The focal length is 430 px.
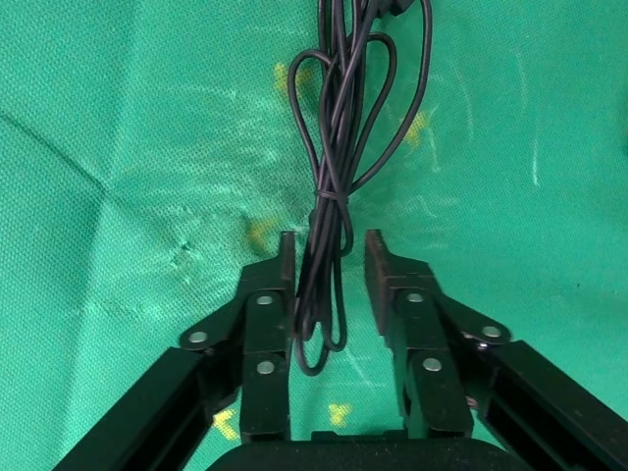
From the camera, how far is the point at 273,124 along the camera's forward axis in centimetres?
15.9

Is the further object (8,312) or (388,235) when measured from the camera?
(388,235)

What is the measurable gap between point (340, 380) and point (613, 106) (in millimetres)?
190

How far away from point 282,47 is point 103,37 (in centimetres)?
5.9

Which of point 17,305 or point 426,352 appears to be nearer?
point 426,352

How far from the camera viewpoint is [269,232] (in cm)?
16.8

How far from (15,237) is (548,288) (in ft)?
0.79

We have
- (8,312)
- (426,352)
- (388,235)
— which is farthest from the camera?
(388,235)

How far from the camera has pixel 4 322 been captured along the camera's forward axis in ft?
0.47

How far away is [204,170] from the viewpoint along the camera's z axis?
154 mm

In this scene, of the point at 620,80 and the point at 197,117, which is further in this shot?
the point at 620,80

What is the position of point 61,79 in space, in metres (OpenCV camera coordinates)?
(-0.080, -0.049, 0.133)

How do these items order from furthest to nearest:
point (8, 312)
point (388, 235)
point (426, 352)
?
point (388, 235), point (8, 312), point (426, 352)

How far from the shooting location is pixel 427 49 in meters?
0.17

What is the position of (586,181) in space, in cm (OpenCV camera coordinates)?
(13.9, -2.8, 21.9)

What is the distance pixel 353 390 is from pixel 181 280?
9.8 centimetres

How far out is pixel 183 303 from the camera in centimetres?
16.3

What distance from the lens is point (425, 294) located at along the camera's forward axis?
4.29 inches

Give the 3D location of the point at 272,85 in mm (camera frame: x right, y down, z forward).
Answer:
(-15, -54, 156)

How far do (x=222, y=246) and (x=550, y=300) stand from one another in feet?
0.58

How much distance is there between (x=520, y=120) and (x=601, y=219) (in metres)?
0.08

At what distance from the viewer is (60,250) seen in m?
0.14

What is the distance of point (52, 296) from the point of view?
0.481 ft
